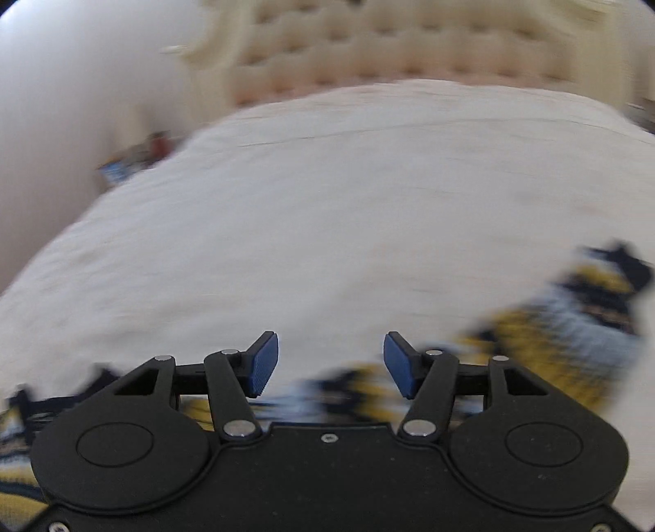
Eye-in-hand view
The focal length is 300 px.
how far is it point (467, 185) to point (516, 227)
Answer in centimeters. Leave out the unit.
10.7
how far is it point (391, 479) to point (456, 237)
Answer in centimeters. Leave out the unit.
28.1
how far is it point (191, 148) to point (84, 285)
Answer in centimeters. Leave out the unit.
55.2
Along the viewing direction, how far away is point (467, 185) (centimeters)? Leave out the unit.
36.4
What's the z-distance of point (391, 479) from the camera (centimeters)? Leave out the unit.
4.4
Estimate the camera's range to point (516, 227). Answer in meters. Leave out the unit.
0.282
